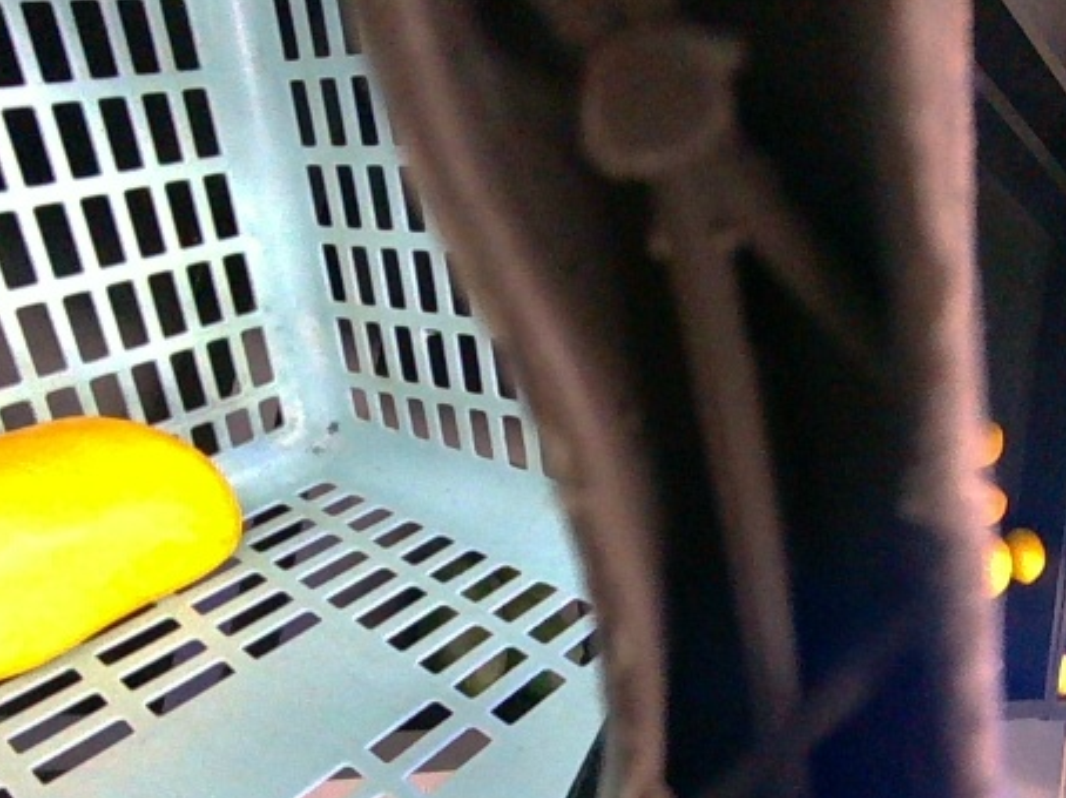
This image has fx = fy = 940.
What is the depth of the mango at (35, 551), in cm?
25.9
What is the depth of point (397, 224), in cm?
30.3
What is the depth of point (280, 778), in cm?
22.9
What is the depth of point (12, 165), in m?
0.263
